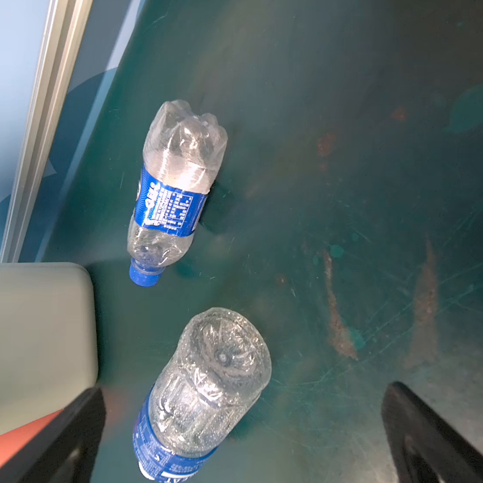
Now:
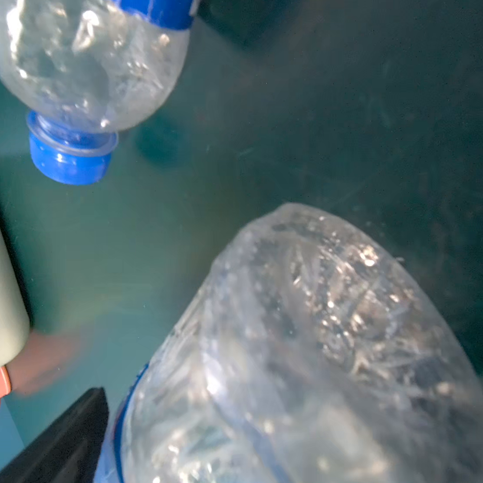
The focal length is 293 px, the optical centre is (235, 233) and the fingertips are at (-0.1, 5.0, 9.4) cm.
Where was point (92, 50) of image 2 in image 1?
[158, 243]
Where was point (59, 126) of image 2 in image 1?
[142, 264]
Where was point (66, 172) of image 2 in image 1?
[141, 280]
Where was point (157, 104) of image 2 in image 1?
[180, 256]
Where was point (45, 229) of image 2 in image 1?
[121, 307]
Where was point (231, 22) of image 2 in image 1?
[209, 228]
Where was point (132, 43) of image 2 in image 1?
[171, 241]
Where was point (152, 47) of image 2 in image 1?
[178, 241]
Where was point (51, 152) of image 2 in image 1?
[137, 272]
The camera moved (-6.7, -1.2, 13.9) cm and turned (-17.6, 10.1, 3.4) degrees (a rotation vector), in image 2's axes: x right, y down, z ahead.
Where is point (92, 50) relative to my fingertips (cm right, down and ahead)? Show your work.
Match in image 1: (158, 243)
Lens distortion: small, but non-square pixels can throw off triangulation
Estimated depth ~ 8.1 cm
Right of the camera ~ -4.0 cm
Down from the camera ~ -4.8 cm
From the fingertips = (right, down, depth) - fingertips = (-4.0, -4.8, 8.1) - (-0.1, 5.0, 9.4) = (-3.9, -9.8, -1.3) cm
Between the fingers? no
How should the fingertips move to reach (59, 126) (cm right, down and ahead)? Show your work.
Match in image 1: (142, 264)
Lens distortion: small, but non-square pixels can throw off triangulation
Estimated depth ~ 9.9 cm
Right of the camera ~ -5.9 cm
Down from the camera ~ -3.4 cm
From the fingertips = (right, down, depth) - fingertips = (-5.9, -3.4, 9.9) - (-0.1, 5.0, 9.4) = (-5.8, -8.4, 0.5) cm
Between the fingers? no
